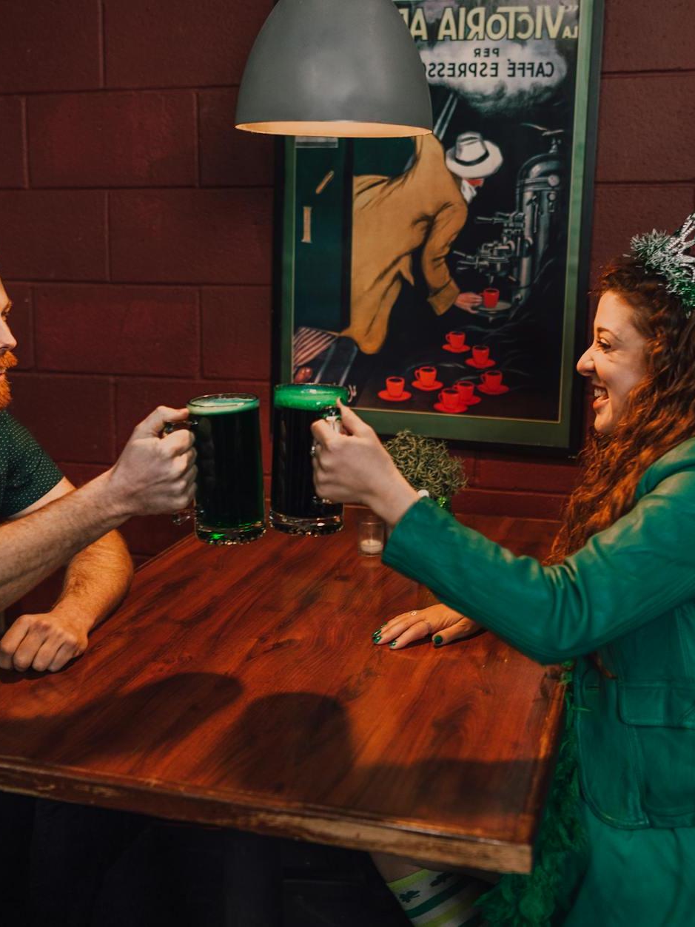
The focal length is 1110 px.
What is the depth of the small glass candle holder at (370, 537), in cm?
219.5
